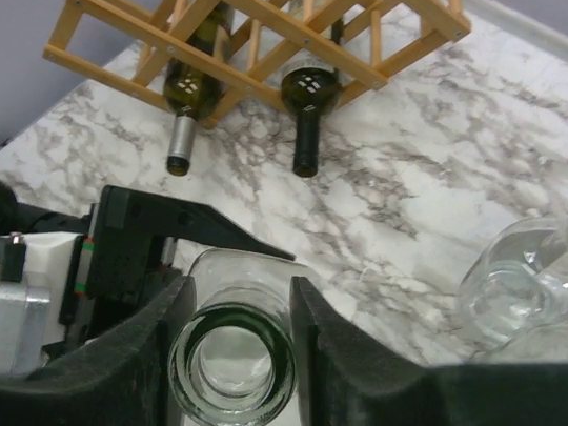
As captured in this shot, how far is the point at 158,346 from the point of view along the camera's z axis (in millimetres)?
95

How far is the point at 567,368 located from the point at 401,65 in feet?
1.743

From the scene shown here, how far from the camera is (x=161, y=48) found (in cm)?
50.7

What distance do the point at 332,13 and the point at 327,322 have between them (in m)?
0.428

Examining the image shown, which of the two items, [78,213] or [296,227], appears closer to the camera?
[296,227]

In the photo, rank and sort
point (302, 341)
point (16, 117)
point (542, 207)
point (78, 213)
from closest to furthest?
point (302, 341), point (542, 207), point (78, 213), point (16, 117)

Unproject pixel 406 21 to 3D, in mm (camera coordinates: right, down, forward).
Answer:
(180, -282, 689)

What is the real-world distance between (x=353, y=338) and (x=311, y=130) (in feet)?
1.464

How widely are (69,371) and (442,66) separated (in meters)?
0.668

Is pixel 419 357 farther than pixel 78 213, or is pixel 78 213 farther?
pixel 78 213

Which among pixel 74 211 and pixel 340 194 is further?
pixel 74 211

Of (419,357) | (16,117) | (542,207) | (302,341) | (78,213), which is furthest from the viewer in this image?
(16,117)

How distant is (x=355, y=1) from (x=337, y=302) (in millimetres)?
316

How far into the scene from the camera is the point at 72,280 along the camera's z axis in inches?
9.25

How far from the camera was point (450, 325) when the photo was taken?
1.635ft

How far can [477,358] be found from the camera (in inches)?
18.94

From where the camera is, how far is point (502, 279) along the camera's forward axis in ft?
1.258

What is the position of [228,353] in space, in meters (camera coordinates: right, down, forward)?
(-0.014, 0.036, 0.115)

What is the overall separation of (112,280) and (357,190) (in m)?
0.388

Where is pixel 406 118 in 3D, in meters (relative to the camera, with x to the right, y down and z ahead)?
(0.162, -0.125, 0.618)

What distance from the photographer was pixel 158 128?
26.19 inches

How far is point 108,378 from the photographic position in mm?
68

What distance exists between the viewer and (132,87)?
0.579 m
